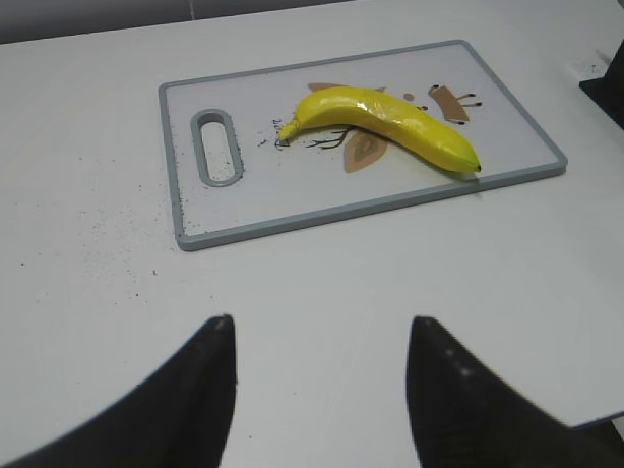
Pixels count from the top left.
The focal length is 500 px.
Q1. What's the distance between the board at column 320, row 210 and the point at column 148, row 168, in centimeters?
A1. approx 17.6 centimeters

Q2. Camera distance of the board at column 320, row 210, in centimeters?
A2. Maybe 43.5 centimeters.

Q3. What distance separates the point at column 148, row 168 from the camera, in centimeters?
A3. Its depth is about 48.1 centimeters.

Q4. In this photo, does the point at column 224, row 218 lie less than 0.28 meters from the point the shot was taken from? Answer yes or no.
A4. No

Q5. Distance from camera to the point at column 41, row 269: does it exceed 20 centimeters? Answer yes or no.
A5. Yes

